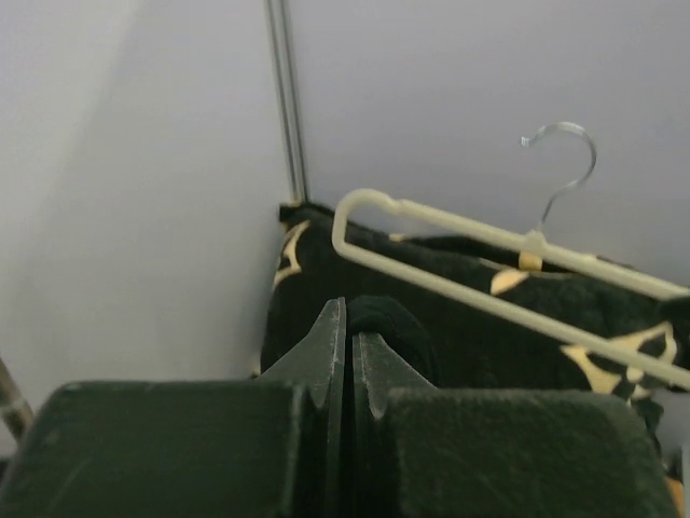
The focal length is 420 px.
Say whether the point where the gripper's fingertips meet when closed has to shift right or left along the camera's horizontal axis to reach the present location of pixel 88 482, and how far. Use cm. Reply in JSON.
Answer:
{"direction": "left", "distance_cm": 1.8}

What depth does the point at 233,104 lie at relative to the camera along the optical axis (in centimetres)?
68.7

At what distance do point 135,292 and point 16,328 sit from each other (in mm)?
149

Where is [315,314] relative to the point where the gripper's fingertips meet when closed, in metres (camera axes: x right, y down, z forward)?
(-0.057, 0.064, 0.526)

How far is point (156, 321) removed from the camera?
659 mm

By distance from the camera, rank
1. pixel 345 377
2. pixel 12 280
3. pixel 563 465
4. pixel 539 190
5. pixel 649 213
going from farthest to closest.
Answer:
pixel 539 190 > pixel 649 213 > pixel 12 280 > pixel 345 377 > pixel 563 465

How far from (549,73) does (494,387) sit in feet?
1.346

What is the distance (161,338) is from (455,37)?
2.088 ft

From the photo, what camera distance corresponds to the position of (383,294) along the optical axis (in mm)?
609

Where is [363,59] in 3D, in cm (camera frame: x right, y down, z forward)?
(2.0, -32.6, 67.2)

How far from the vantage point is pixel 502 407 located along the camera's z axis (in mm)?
33

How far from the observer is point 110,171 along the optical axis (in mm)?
549

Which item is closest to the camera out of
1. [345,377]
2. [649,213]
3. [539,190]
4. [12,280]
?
[345,377]

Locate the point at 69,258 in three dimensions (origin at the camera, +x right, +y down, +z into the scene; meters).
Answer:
(-0.359, -0.006, 0.530)

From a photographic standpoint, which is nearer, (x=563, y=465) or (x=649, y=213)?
(x=563, y=465)

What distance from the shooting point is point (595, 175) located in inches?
22.48

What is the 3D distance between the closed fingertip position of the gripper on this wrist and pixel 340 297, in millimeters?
489

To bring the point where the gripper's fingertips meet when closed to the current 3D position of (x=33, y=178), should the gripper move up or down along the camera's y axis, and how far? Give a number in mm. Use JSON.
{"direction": "up", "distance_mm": 115}

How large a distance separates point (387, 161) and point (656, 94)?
385 mm

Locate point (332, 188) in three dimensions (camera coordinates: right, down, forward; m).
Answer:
(-0.037, -0.146, 0.827)

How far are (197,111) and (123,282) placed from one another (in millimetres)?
276

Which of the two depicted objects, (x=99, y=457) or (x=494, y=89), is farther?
(x=494, y=89)

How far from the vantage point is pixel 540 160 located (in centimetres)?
60.2

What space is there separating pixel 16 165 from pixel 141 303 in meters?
0.245

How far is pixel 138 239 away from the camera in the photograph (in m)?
0.604

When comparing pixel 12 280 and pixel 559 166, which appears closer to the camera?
pixel 12 280

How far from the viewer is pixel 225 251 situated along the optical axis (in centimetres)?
74.9
